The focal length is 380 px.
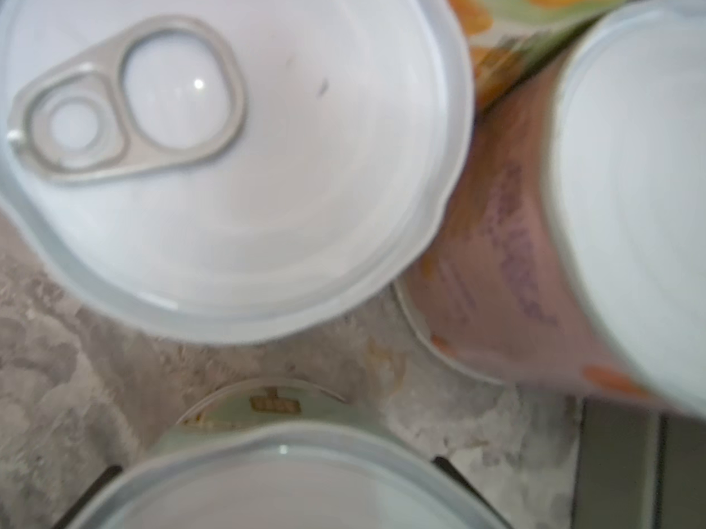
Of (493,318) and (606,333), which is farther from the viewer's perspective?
(493,318)

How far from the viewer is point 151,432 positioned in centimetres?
9.5

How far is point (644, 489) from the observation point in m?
0.123

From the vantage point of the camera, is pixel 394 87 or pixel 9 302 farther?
pixel 9 302

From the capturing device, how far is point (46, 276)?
9.2 cm

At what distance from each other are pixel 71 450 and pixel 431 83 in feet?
0.384

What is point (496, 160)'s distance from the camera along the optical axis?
3.34 inches

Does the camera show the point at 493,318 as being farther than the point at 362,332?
No

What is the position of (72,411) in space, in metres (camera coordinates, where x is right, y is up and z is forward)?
(-0.076, -0.038, 0.089)

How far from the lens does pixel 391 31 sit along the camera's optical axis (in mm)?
65

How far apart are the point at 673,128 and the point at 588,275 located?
3.3 cm

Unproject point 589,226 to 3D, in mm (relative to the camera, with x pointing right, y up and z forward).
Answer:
(38, 6, 73)

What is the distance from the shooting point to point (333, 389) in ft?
0.375

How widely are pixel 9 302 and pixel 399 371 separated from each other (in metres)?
0.115

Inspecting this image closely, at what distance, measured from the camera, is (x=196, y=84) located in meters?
0.054

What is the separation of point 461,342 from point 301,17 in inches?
3.24

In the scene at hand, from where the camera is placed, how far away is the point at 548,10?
0.075 metres
